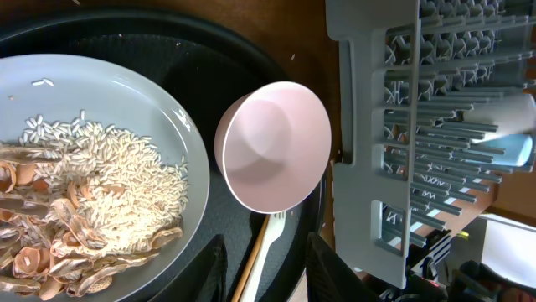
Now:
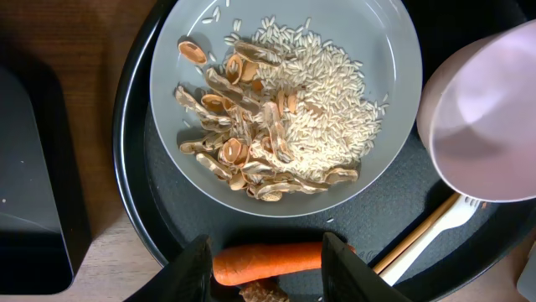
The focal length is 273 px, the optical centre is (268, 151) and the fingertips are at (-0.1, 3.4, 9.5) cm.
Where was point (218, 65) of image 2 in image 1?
out of view
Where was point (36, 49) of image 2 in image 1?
out of view
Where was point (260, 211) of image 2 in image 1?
out of view
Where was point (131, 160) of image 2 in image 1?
out of view
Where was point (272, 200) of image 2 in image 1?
[101, 289]
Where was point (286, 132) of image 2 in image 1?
[90, 220]
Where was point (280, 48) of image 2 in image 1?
[57, 143]
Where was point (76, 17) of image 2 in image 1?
out of view
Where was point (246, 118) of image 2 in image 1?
[37, 222]
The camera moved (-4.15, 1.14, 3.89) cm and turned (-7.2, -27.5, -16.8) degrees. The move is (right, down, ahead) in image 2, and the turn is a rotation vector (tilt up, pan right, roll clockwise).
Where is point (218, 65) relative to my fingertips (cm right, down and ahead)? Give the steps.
Match in image 1: out of view, so can't triangulate
Depth ≈ 18.9 cm
Right of the camera = (x - centre x) · depth / focal length = (218 - 268) · 18.9 / 273 = -3.5 cm
Down from the camera = (y - centre y) · depth / focal length = (65 - 151) · 18.9 / 273 = -6.0 cm
From the fingertips = (right, down, depth) - fingertips = (-3.5, -6.0, 18.9) - (-0.1, 3.4, 9.5) = (-3.4, -9.4, 9.4) cm
Between the fingers? no
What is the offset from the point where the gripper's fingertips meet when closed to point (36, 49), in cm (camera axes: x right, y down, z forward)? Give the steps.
Match in image 1: out of view, so can't triangulate
Depth ≈ 18.7 cm
Right of the camera ≈ -16.1 cm
Down from the camera ≈ -7.0 cm
From the fingertips = (right, down, depth) - fingertips = (-16.1, -7.0, 18.7) - (-0.1, 3.4, 9.5) = (-16.0, -10.4, 9.2) cm
Between the fingers? no
